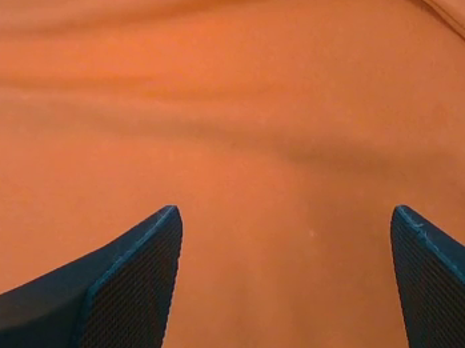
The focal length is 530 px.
Quick check: is the orange cloth @ [107, 39] on the right side of the gripper?
[1] No [2] Yes
1
Would the fingertips overshoot the orange cloth @ [107, 39] if the gripper advanced 26 centimetres?
[1] No [2] Yes
2
